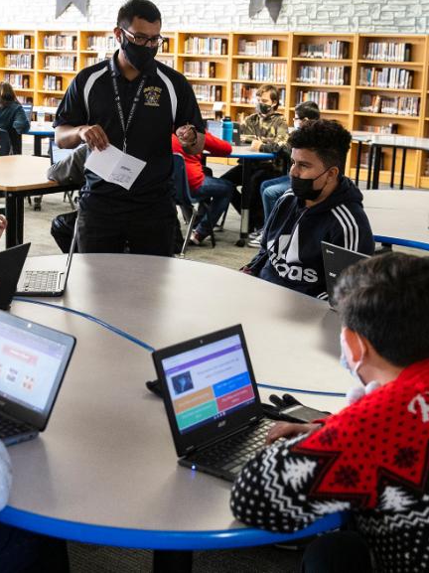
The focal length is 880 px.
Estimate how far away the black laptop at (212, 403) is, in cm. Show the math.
Edge pixels: (187, 340), (232, 482)
Physical span ≈ 28.0 cm
Span in the image = √((232 − 187)² + (482 − 340)²) = 149 px
Distance from the camera = focal length × physical span ÷ span in the image = 880 × 28.0 ÷ 149 = 165.4 cm
